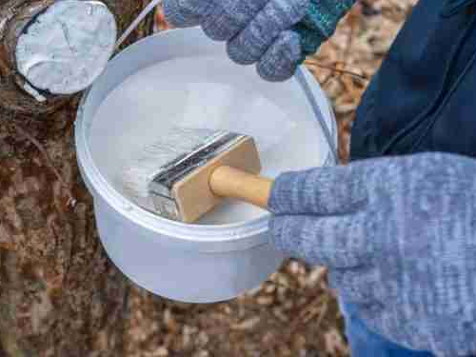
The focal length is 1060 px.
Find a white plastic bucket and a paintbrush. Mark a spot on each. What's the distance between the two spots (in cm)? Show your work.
White plastic bucket: pixel (195, 243), depth: about 75.4 cm
Paintbrush: pixel (197, 173), depth: about 77.4 cm
Offset in the image plane: about 4.8 cm
Depth offset = 77.4 - 75.4 = 2.0 cm
Distance = sqrt(offset in the image plane^2 + depth offset^2) = sqrt(4.8^2 + 2.0^2) = 5.2 cm
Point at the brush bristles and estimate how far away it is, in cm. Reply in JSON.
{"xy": [163, 158], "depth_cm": 80.4}
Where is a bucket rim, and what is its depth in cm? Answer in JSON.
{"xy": [154, 219], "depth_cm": 75.8}
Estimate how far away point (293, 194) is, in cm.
71.0
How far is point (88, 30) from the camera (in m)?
0.733
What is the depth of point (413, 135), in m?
0.828
